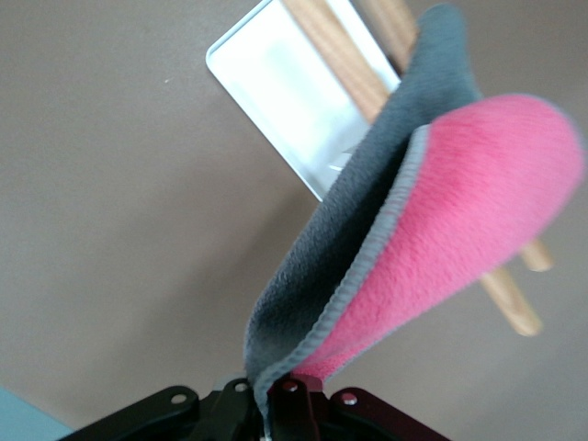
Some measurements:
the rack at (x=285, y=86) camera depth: 10.0 in
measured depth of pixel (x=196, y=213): 10.6 in
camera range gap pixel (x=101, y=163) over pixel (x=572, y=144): 4.2 in
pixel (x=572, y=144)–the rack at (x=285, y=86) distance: 7.0 in
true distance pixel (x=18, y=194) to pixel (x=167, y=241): 4.0 in
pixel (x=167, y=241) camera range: 10.6 in
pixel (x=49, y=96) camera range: 9.0 in
